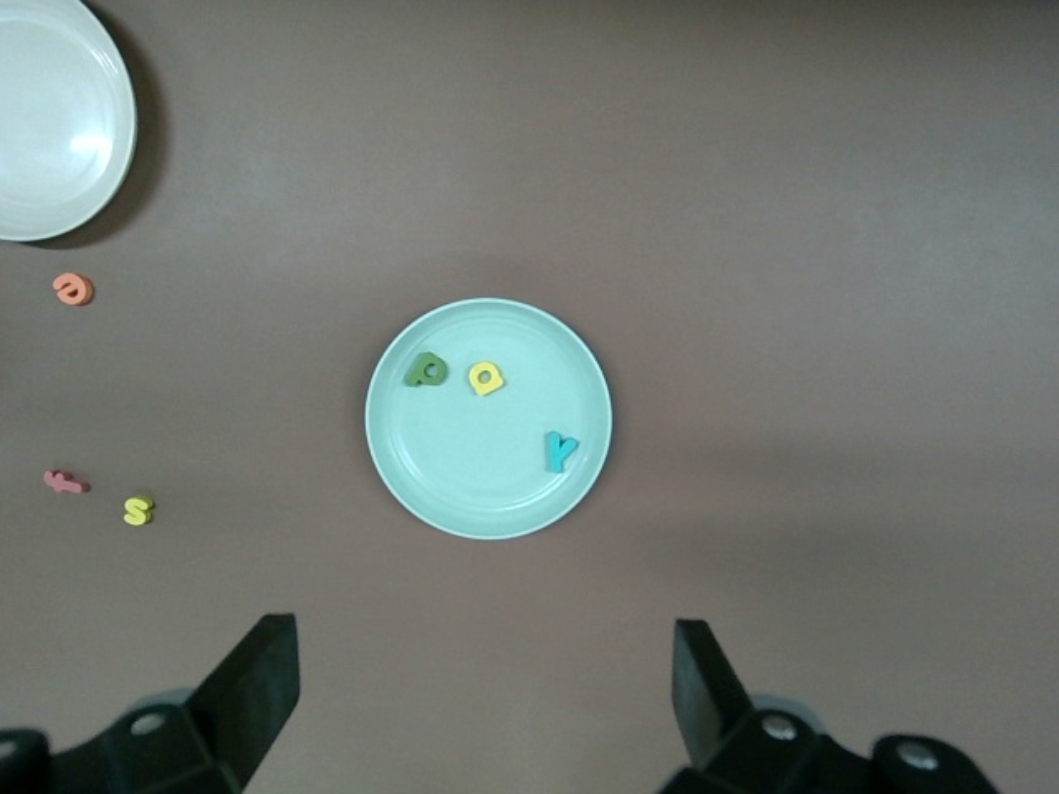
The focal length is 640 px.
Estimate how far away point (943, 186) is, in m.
0.508
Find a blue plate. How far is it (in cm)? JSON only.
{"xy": [487, 467], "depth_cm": 54.7}
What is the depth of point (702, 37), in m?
0.494
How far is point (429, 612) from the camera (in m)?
0.574
